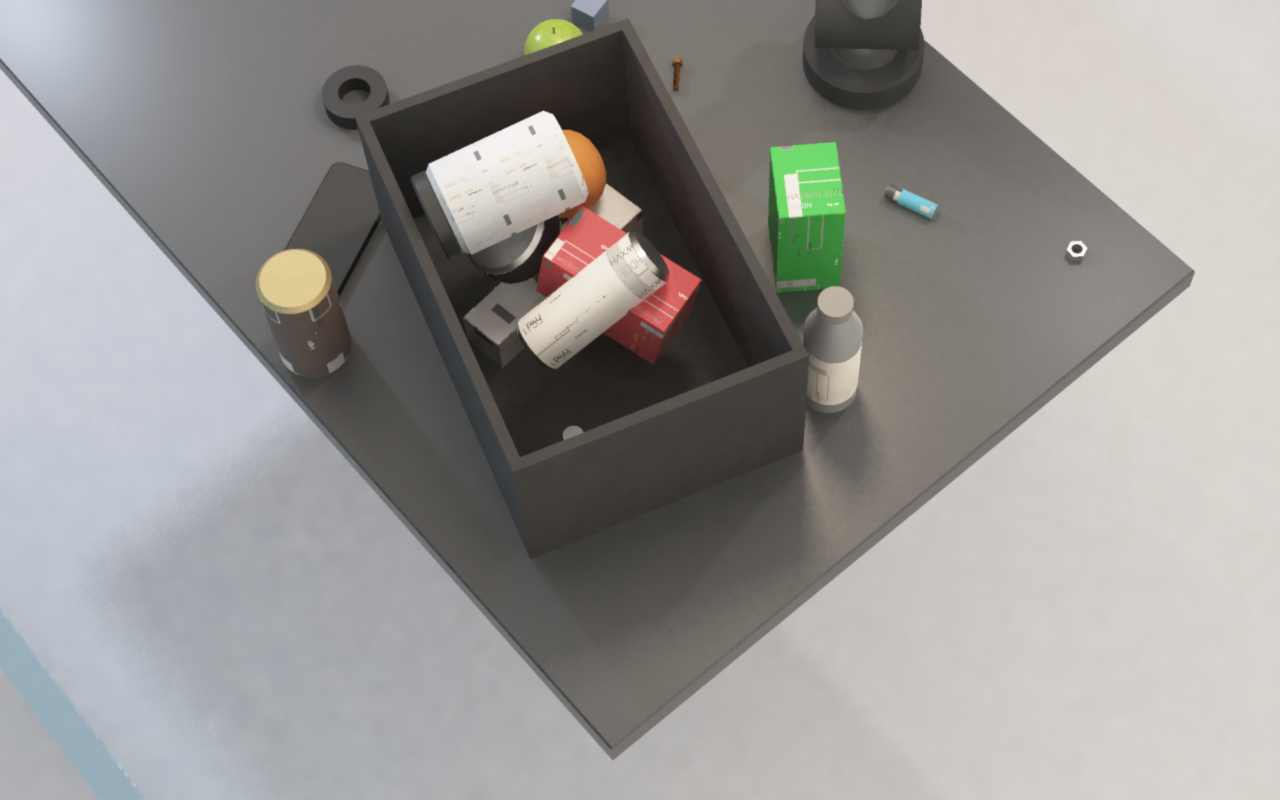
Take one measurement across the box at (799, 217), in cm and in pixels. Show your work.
True span ≈ 7.1 cm
Edge pixels: (768, 220), (845, 214)
Span in pixels = √((845 − 768)² + (220 − 214)²) = 77 px
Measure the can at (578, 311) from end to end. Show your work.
True span ≈ 14.0 cm
Edge pixels: (528, 351), (656, 250)
Span in pixels = √((656 − 528)² + (351 − 250)²) = 163 px
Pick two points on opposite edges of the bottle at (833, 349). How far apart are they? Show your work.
True span ≈ 4.6 cm
Edge pixels: (806, 349), (860, 349)
Span in pixels = 860 − 806 = 54 px
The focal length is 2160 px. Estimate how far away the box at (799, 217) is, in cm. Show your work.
Depth = focal length × true span ÷ span in pixels = 2160 × 7.1 ÷ 77 = 199.2 cm
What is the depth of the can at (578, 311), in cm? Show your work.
Depth = focal length × true span ÷ span in pixels = 2160 × 14.0 ÷ 163 = 185.5 cm
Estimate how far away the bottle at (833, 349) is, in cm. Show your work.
Depth = focal length × true span ÷ span in pixels = 2160 × 4.6 ÷ 54 = 184.0 cm
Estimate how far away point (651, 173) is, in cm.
203.6
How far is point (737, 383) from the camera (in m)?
1.749
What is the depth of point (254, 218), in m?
2.047
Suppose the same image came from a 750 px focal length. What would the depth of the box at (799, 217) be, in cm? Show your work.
Depth = focal length × true span ÷ span in pixels = 750 × 7.1 ÷ 77 = 69.2 cm
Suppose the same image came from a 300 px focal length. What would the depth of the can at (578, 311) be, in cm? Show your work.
Depth = focal length × true span ÷ span in pixels = 300 × 14.0 ÷ 163 = 25.8 cm
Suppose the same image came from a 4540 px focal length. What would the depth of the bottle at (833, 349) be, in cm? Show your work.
Depth = focal length × true span ÷ span in pixels = 4540 × 4.6 ÷ 54 = 386.7 cm
